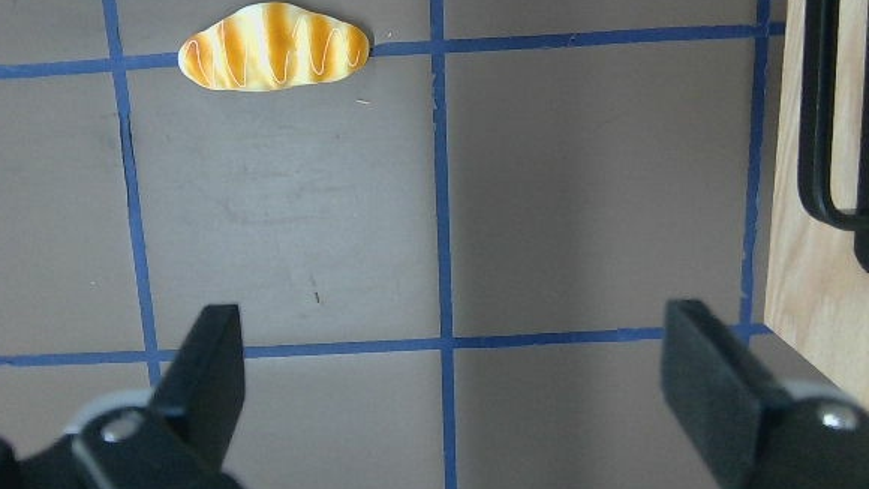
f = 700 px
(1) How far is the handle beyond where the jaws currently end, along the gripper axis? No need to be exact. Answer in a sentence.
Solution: The handle is 6 inches ahead.
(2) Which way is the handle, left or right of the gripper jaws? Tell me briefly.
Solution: My answer: right.
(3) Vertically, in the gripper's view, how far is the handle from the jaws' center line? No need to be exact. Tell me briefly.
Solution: Roughly 2 inches up.
